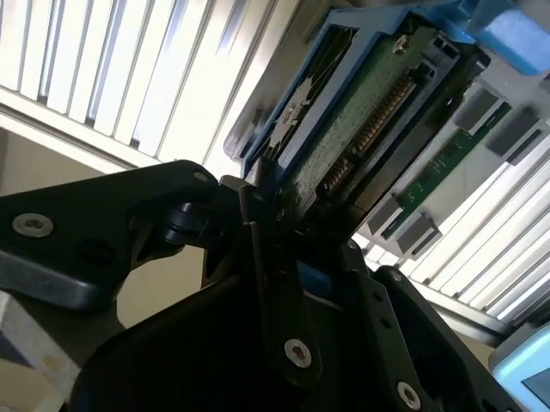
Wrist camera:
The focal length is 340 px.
[request] I'm checking: the disk at (362, 112) further than 10 inches from the camera? True or false?
[reply] false
[request] Is distance camera to point (192, 202) smaller than 7 inches? True or false?
[reply] true
[request] What's the distance to point (161, 246) from the camera position (inches)?
[reply] 3.9
[request] From this vantage point, how far off is point (372, 353) (inches)?
[reply] 2.8
[request] How far back from the lens is point (199, 114) (inches)?
[reply] 11.1
[request] Quick one: point (280, 137) or point (392, 106), which is farther out from the camera?
[reply] point (280, 137)
[request] What's the as-the-crow-flies distance from the disk at (362, 112) to point (392, 106) (inches)?
[reply] 0.4
[request] Could you estimate how far point (155, 324) is from the camera (inches)?
[reply] 2.5
